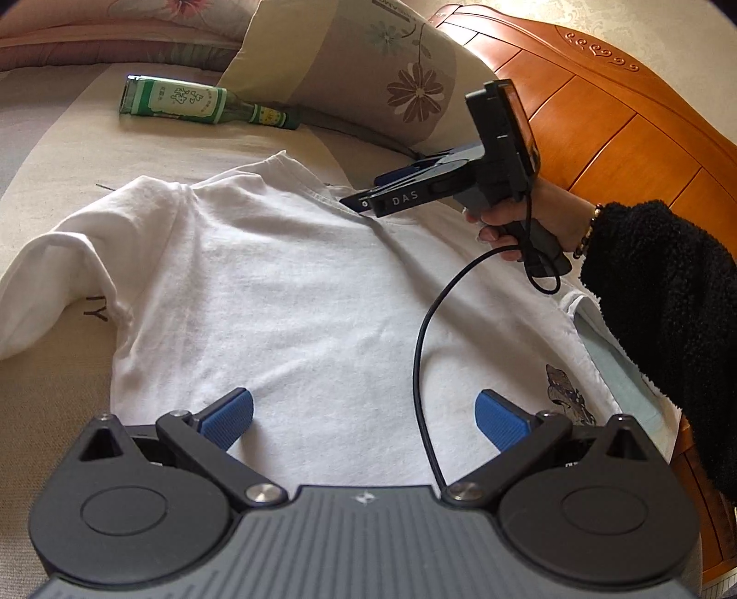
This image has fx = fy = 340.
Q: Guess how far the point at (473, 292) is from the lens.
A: 318mm
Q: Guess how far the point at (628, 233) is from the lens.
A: 221mm
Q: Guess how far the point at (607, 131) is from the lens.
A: 727mm
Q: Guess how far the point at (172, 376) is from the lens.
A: 140mm
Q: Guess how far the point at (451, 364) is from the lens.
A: 237mm
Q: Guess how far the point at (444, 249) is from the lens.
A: 347mm
